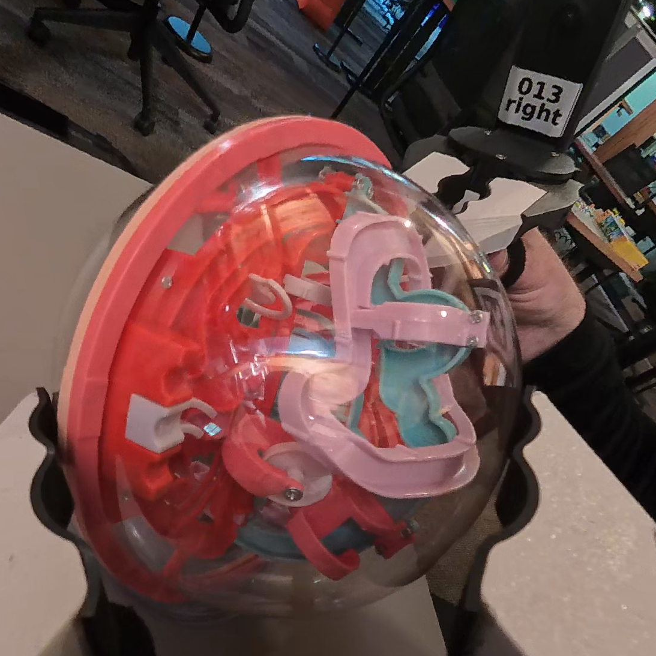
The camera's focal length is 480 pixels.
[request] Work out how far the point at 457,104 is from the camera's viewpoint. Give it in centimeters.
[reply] 231.1 centimetres
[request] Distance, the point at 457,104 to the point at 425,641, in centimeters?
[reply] 235.5 centimetres
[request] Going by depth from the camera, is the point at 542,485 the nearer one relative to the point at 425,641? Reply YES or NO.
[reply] YES
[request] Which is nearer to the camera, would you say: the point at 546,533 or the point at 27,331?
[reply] The point at 546,533
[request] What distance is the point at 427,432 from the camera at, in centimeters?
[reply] 12.1 centimetres
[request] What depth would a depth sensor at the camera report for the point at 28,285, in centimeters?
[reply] 24.8 centimetres
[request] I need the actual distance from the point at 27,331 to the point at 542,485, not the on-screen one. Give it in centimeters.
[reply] 23.6 centimetres
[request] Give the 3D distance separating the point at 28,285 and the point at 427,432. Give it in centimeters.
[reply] 22.6 centimetres
